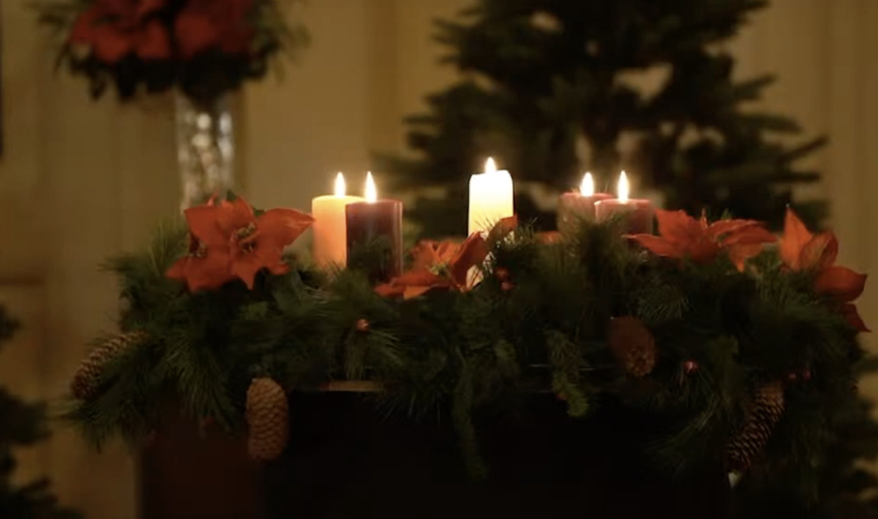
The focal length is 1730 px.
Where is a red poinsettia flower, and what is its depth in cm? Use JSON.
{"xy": [704, 238], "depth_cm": 210.8}
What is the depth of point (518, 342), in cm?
205.3
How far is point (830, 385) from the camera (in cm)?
211.1
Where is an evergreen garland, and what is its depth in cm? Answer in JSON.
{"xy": [503, 345], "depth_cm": 203.8}
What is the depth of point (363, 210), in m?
2.250
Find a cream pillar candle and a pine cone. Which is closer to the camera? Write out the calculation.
Cream pillar candle: at (331, 225), depth: about 239.1 cm
Pine cone: at (756, 426), depth: about 204.4 cm
Depths: 204.4 < 239.1
Closer: pine cone
